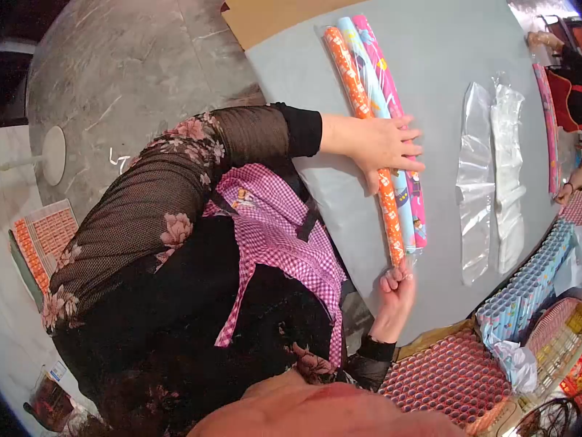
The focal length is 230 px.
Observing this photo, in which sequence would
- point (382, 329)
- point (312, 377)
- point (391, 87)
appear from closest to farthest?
point (312, 377) < point (391, 87) < point (382, 329)

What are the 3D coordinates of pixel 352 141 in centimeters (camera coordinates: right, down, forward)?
(8.4, -10.6, 28.8)

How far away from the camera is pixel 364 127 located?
0.948 ft

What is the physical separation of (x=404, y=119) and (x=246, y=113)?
24.8 cm

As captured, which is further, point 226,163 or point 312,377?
point 226,163

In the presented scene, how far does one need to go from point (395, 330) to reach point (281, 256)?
0.316m

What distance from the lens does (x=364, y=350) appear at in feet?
1.863

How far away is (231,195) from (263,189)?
2.63 inches

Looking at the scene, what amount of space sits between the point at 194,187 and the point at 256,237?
3.93 inches

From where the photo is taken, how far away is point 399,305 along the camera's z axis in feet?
1.261

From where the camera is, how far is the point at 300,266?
0.268 metres

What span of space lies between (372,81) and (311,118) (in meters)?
0.141

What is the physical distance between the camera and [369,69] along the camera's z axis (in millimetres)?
295

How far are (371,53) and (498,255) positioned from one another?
624 mm

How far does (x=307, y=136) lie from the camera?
0.944ft

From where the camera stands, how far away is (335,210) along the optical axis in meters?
0.403

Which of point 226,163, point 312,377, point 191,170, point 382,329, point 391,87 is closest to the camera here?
point 312,377

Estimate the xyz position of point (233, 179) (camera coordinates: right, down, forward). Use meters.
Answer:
(-0.109, -0.073, 0.408)

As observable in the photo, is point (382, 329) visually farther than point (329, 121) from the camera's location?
Yes

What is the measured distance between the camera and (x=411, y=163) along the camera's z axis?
0.330 meters

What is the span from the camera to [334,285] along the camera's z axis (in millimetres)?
297

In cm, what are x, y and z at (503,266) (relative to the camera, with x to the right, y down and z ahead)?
(64.0, 14.9, 43.7)
